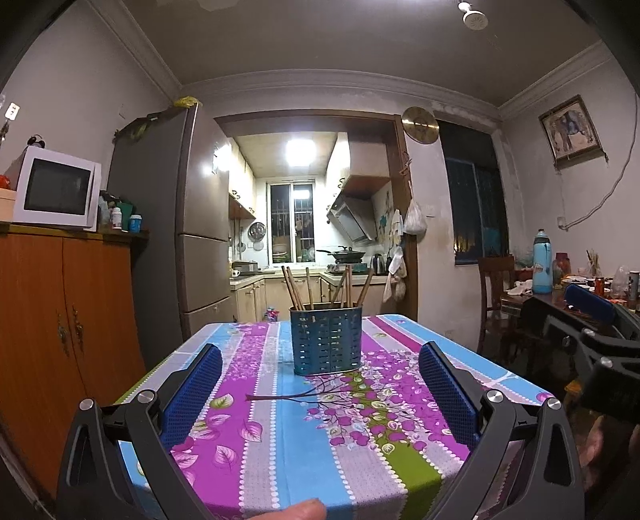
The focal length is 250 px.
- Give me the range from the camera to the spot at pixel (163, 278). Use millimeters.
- 960 millimeters
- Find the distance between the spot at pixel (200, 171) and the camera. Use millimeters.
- 1061 millimeters
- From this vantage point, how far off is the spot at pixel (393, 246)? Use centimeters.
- 197.9 centimeters
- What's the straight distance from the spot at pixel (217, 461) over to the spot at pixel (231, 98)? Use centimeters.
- 223.2 centimeters
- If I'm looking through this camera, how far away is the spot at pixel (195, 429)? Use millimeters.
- 277 millimeters
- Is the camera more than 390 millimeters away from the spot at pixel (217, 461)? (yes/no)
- No
